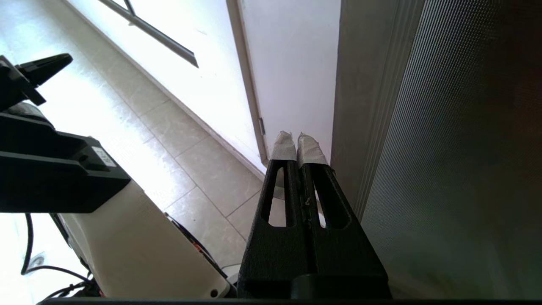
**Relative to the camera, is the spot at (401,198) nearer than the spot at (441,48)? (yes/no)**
no

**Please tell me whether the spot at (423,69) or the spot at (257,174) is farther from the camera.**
the spot at (257,174)

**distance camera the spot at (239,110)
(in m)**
1.276 m

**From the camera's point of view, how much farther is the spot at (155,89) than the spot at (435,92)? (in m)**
2.033 m

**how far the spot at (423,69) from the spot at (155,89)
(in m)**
2.390 m

